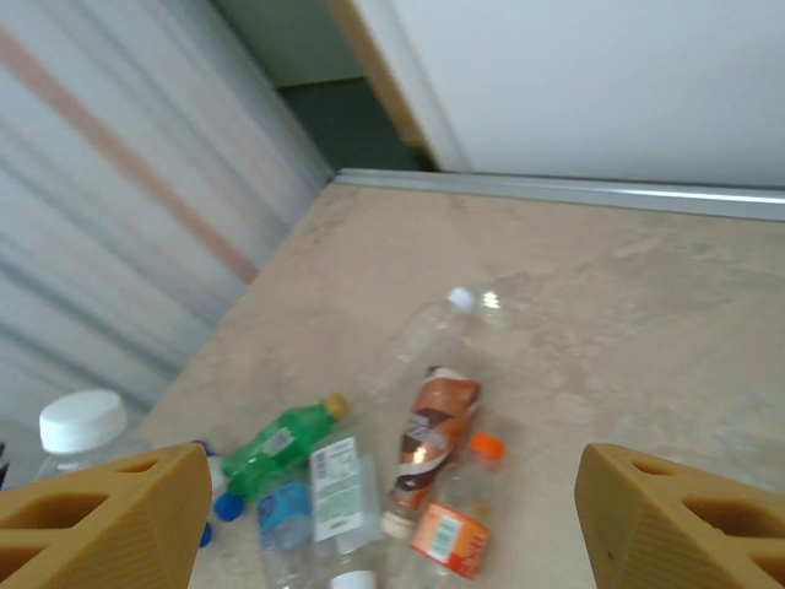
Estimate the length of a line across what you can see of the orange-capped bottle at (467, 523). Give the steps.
Real size: about 5.7 cm
Edges: (427, 504), (490, 534)
Size in the image = sqrt((490 - 427)^2 + (534 - 504)^2) = 70 px
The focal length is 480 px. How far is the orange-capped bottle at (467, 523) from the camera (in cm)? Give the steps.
Depth = focal length * real size / size in the image = 480 * 5.7 / 70 = 39.1 cm
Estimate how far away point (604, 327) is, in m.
0.493
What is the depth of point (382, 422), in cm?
55.4
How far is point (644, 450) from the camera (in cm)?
40.9
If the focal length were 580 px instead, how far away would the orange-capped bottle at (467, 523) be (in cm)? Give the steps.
Depth = focal length * real size / size in the image = 580 * 5.7 / 70 = 47.2 cm
